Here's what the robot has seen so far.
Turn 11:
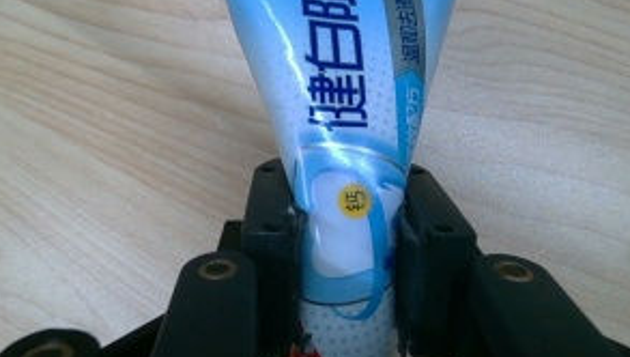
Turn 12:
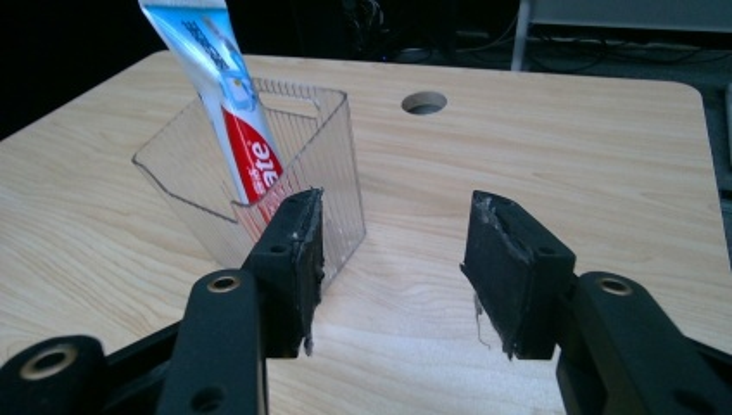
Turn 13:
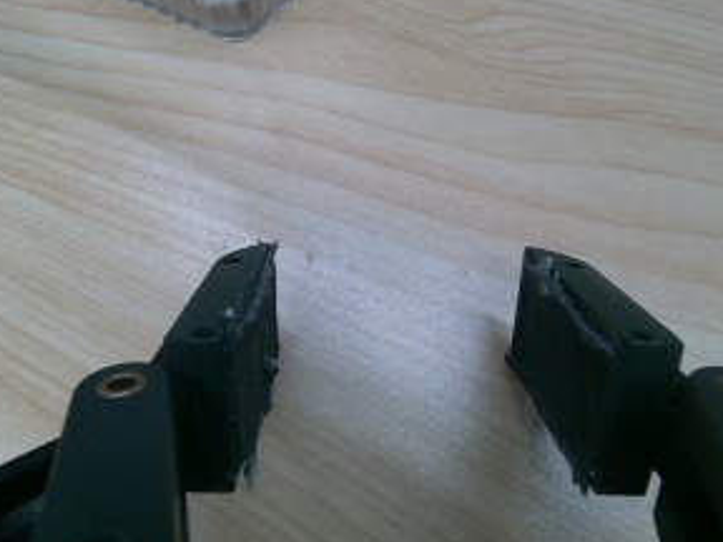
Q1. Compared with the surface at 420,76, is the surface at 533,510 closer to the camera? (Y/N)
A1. Y

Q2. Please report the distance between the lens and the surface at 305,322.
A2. About 112 mm

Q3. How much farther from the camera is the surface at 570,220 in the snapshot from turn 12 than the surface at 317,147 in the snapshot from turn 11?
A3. 188 mm

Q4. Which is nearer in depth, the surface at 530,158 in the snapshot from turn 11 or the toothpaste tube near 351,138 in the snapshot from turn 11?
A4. The toothpaste tube near 351,138 in the snapshot from turn 11

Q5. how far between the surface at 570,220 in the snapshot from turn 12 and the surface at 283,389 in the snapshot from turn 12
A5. About 225 mm

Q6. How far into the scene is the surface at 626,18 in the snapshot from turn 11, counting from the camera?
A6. About 167 mm

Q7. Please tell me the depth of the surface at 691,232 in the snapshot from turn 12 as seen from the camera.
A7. About 249 mm

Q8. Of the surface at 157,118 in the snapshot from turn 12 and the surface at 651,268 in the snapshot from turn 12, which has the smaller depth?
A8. The surface at 651,268 in the snapshot from turn 12

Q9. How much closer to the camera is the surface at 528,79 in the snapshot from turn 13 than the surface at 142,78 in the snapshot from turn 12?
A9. 452 mm

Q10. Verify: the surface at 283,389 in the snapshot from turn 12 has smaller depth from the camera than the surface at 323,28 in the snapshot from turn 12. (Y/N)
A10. Y

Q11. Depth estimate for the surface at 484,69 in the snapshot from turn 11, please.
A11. About 166 mm

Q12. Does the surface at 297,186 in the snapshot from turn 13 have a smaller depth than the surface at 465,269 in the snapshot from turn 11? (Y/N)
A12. N

